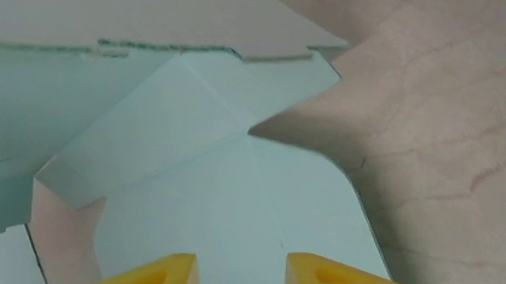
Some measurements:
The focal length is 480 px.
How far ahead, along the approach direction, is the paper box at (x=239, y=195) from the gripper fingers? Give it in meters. 0.10 meters
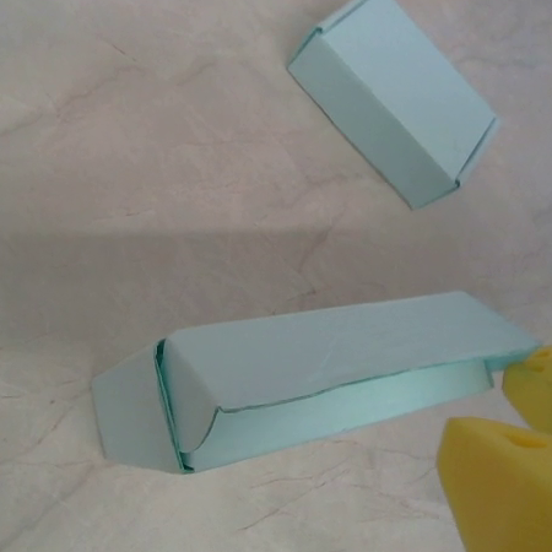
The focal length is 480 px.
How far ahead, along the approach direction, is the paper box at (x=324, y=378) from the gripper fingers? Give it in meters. 0.05 meters
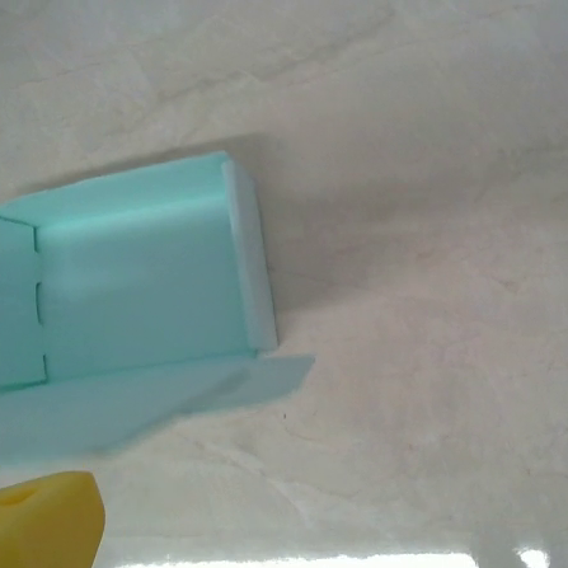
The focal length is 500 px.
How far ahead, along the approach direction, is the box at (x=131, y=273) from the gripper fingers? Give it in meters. 0.21 meters
